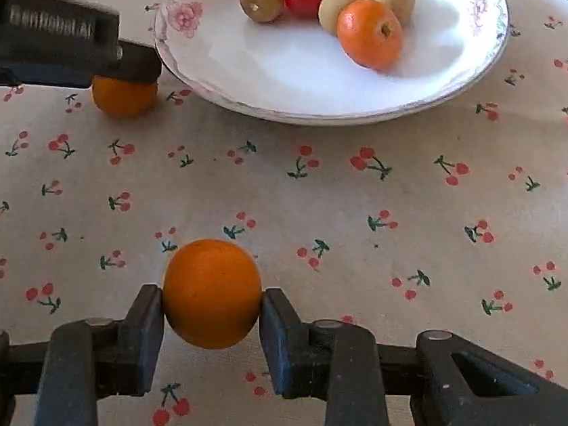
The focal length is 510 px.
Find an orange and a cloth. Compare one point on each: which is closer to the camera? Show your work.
Orange: pixel (212, 287), depth ~ 12.8 cm
Cloth: pixel (559, 217), depth ~ 17.1 cm
Compare the depths: 12.8 < 17.1
Answer: orange
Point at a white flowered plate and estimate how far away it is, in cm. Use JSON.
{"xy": [284, 70], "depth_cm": 25.0}
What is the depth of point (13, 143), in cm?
27.1
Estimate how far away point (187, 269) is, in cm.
13.2
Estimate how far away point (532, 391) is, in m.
0.062
